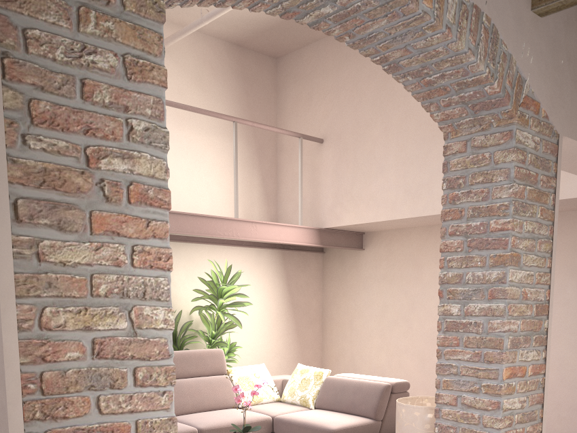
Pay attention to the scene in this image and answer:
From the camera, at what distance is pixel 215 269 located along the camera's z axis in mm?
6411

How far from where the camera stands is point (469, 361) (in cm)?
297

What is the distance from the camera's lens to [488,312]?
2924 millimetres

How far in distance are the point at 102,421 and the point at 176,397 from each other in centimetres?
400

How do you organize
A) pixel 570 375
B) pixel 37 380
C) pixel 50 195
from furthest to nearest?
1. pixel 570 375
2. pixel 50 195
3. pixel 37 380

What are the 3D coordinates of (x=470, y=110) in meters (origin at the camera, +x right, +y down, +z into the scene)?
(0.85, -0.47, 3.07)

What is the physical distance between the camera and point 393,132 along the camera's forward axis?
21.6ft

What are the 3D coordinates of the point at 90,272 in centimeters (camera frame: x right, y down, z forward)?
(-50, 14, 159)

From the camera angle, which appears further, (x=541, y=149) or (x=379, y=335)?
(x=379, y=335)

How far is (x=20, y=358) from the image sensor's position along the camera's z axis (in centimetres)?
143

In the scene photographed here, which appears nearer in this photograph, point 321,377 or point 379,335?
point 321,377

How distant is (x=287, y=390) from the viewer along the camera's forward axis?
5.97 meters

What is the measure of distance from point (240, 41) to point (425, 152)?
8.65 ft

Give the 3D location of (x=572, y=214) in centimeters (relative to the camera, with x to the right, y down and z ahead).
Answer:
(259, -2, 574)

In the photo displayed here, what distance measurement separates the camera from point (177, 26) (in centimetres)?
726

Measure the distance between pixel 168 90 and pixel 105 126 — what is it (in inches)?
220

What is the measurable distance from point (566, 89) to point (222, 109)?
4.76m

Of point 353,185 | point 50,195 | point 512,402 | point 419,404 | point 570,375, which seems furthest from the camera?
point 353,185

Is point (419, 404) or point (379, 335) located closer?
point (419, 404)

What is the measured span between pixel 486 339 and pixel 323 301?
5.23 metres

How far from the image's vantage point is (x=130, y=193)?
5.51 ft

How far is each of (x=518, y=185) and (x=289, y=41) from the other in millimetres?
5079

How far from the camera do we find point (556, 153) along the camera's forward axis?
127 inches
